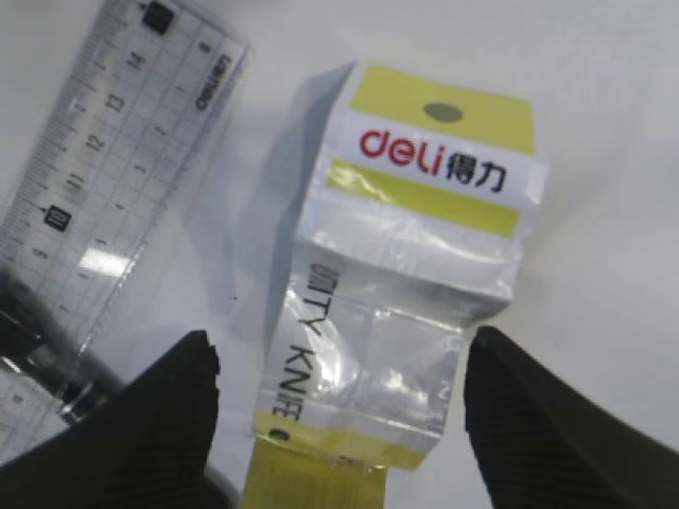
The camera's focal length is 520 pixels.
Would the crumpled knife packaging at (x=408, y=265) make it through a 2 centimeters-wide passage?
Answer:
No
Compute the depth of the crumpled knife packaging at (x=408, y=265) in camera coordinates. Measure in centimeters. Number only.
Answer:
9.2
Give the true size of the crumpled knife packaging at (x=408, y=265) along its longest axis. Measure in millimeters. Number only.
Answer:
85
